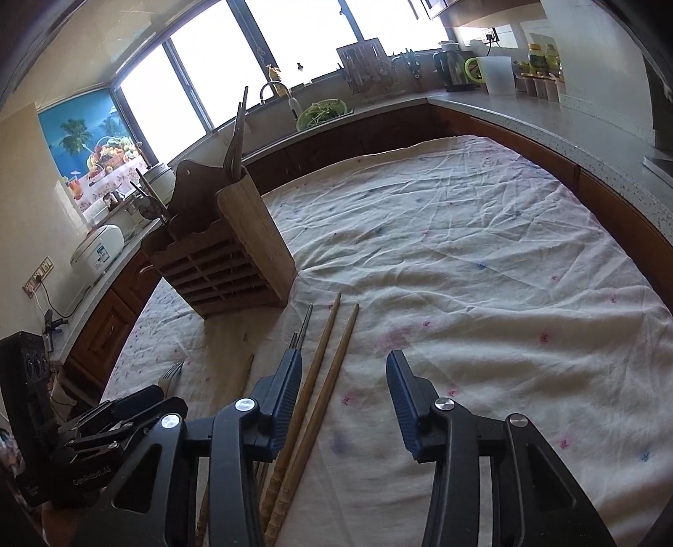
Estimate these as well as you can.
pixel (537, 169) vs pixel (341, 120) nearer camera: Pixel (537, 169).
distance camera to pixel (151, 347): 32 centimeters.
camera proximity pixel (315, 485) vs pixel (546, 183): Pixel (315, 485).
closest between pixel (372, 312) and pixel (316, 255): Pixel (372, 312).
